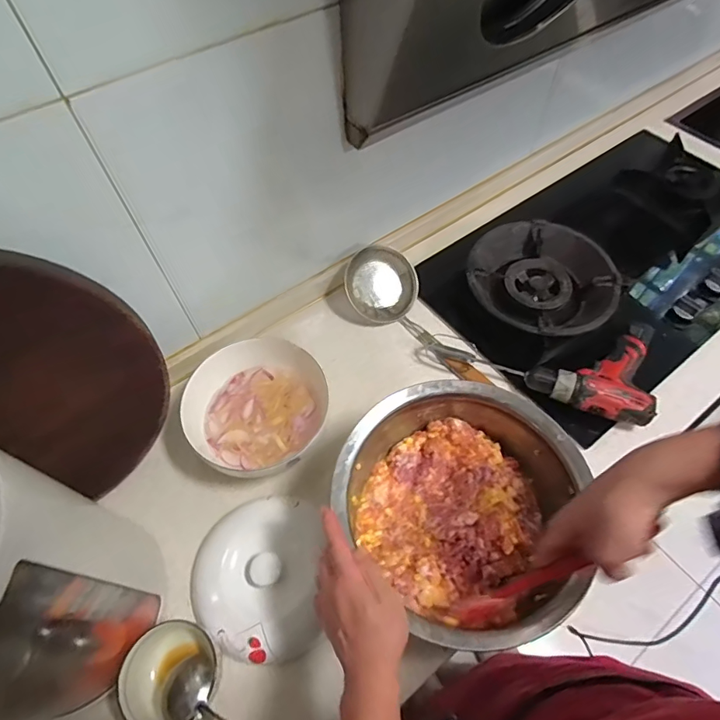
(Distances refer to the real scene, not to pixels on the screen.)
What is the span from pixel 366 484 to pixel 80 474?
0.348 meters

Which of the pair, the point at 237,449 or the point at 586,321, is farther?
the point at 586,321

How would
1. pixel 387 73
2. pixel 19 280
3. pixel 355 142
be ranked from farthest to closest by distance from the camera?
pixel 355 142 > pixel 387 73 > pixel 19 280

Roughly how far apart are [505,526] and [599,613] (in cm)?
81.3

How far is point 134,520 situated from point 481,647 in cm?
47.5

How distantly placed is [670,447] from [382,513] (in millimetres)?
348

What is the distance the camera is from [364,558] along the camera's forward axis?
0.448m

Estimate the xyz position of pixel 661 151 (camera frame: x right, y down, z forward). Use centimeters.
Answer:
(67.0, -46.0, 101.7)

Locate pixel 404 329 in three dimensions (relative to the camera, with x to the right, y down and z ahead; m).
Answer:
(0.077, -0.051, 0.795)

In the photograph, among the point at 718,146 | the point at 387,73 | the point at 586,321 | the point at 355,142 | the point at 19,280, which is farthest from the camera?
the point at 718,146

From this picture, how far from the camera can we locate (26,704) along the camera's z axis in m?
0.475

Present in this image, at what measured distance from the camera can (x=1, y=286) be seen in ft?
1.453

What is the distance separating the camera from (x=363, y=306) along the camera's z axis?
80.5cm

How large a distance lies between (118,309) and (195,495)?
0.289 metres

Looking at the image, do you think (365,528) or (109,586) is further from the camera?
(365,528)

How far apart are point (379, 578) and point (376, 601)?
0.024 meters

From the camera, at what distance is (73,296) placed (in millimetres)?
480

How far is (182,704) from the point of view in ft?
1.556

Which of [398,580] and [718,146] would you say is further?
[718,146]

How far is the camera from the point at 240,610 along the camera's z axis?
0.548 m

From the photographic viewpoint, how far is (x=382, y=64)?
0.517 metres

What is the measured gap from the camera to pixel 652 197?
89.7 cm

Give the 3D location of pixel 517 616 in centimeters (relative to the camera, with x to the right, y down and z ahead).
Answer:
(17.2, 28.0, 48.6)
